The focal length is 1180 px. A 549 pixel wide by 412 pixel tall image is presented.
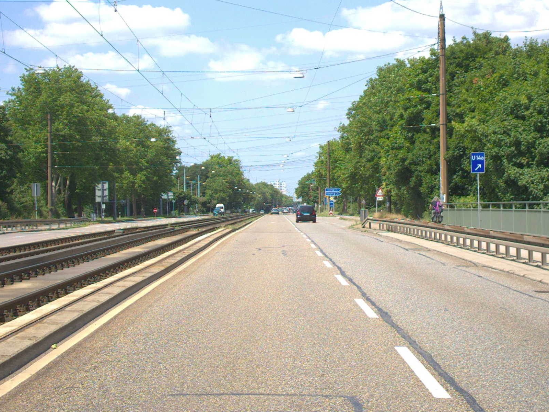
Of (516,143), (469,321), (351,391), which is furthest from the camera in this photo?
(516,143)

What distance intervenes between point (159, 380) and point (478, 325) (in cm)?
545

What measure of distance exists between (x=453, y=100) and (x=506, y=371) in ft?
190

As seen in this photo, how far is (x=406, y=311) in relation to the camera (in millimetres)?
15717

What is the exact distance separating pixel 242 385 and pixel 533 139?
44879 mm

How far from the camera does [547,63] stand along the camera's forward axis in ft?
196

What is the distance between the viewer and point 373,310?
51.2ft

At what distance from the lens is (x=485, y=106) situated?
63.4 metres

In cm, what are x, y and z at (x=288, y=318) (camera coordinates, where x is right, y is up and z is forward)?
(18, -139, 1458)

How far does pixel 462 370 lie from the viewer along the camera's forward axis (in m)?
10.4

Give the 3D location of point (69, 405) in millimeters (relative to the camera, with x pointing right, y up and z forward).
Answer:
(-1494, -1445, 8592)

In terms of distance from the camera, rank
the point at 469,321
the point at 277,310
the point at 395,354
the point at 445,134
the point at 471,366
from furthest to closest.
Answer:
1. the point at 445,134
2. the point at 277,310
3. the point at 469,321
4. the point at 395,354
5. the point at 471,366

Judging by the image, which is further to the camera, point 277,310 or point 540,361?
point 277,310

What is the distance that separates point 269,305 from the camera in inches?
645

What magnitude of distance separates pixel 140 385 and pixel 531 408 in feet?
10.3

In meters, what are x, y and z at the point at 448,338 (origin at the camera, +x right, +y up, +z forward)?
(1.89, -1.42, 12.73)

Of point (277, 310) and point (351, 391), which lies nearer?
point (351, 391)

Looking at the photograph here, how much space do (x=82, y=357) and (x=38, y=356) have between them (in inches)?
21.8

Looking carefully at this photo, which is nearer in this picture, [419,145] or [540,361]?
[540,361]

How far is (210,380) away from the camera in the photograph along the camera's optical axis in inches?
384

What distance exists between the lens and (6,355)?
10.2 m

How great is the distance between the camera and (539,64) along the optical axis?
5969 centimetres

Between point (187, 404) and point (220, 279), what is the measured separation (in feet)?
42.6
